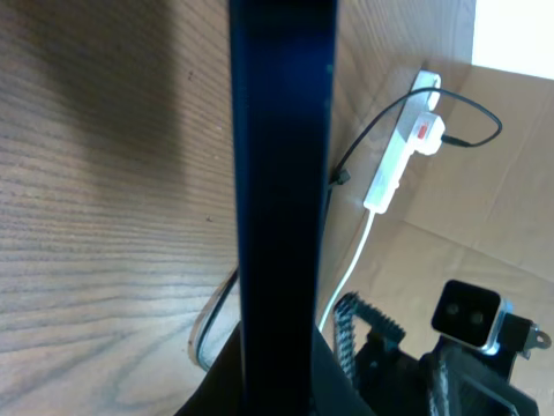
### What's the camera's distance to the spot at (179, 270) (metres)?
0.233 m from the camera.

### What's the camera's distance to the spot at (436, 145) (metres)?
0.529 m from the camera.

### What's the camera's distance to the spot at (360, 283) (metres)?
0.784 m from the camera.

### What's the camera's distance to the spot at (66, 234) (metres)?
0.155 m from the camera.

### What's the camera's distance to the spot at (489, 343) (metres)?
0.241 m from the camera.

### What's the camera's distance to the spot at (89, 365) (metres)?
0.197 m from the camera.

